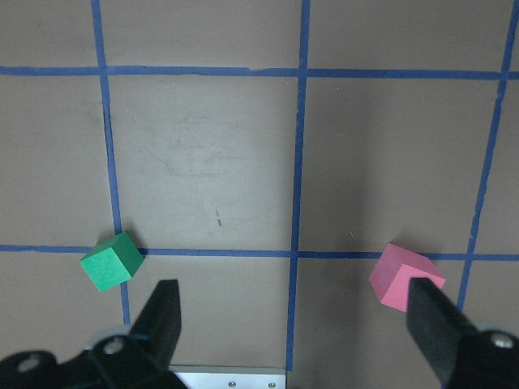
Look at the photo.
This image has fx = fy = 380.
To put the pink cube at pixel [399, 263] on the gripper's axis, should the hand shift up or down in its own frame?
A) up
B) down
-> B
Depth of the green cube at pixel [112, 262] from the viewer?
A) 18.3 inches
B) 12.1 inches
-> A
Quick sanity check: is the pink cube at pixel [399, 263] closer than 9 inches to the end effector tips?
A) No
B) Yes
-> A
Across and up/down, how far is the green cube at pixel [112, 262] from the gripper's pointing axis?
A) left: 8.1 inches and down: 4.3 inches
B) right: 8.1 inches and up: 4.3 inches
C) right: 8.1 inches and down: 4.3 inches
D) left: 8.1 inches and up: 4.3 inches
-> A
